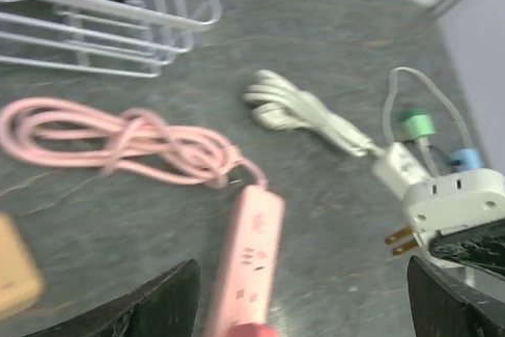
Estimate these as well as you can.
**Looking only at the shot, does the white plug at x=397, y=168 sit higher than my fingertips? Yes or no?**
Yes.

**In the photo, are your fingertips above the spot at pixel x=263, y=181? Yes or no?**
No.

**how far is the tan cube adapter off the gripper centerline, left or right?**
6.8 inches left.

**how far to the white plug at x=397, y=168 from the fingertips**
Around 16.9 inches.

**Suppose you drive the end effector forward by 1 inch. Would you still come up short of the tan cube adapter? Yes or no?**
Yes.

